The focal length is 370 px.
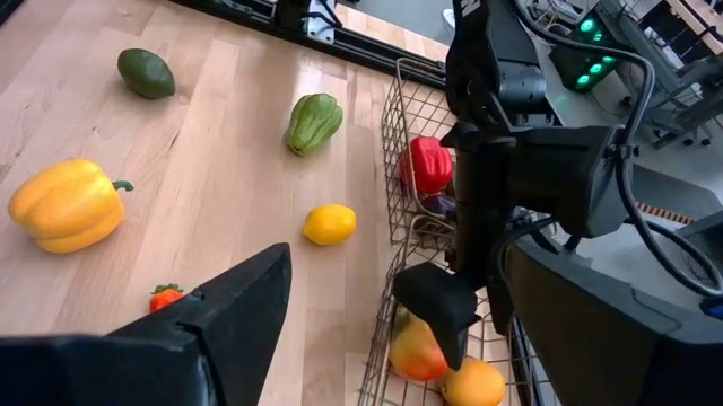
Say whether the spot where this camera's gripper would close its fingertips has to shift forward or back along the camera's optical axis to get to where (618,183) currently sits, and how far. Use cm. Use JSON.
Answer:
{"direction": "forward", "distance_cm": 14.0}

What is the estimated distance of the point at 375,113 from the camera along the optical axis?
0.659 m

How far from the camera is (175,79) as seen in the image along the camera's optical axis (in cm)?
52.5

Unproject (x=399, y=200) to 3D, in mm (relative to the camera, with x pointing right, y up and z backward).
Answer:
(59, 3, -571)

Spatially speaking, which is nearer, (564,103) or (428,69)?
(428,69)

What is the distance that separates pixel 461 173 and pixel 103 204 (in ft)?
1.086

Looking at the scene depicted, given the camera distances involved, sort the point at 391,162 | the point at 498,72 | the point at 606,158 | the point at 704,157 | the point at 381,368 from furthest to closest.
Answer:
the point at 704,157
the point at 391,162
the point at 381,368
the point at 498,72
the point at 606,158

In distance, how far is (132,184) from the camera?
42.3cm

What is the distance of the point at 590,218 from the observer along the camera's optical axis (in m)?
0.240

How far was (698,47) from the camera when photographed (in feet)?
8.333

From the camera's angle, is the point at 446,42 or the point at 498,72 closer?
the point at 498,72

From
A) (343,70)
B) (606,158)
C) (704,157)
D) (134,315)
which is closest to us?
(606,158)

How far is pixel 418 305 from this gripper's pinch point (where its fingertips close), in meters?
0.206

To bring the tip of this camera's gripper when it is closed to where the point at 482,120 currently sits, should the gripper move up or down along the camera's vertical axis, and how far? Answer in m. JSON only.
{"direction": "up", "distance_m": 0.083}

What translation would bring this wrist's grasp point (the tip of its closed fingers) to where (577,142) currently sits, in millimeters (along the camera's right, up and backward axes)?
(137, 59, -140)

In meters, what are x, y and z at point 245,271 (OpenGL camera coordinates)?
(-0.027, -0.016, -0.086)

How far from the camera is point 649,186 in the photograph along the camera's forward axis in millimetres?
2729

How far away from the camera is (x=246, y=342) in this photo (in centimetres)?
7.7

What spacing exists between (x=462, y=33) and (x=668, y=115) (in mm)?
3692

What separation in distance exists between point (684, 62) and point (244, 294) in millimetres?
3593

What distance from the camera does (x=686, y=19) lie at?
257.9cm

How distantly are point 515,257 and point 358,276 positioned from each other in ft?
1.272

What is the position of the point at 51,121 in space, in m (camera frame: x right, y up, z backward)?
(-0.360, 0.094, -0.423)

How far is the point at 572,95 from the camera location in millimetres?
3045

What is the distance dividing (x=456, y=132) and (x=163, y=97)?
1.306ft

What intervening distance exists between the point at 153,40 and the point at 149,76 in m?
0.124

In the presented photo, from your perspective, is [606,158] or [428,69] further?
[428,69]
